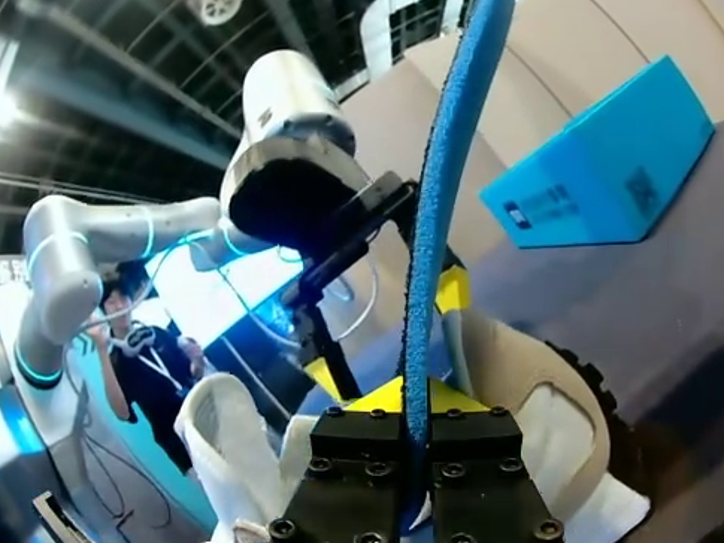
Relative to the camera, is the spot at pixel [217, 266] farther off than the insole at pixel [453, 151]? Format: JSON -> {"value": true}
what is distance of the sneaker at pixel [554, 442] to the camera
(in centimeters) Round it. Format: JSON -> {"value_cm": 8}
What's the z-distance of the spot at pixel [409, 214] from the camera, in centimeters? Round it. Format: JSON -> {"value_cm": 19}
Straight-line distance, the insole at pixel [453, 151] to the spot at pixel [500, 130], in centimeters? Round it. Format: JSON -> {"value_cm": 188}
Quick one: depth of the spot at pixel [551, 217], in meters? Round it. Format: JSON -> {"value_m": 0.38}
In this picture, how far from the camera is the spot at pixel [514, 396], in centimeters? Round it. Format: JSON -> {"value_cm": 9}
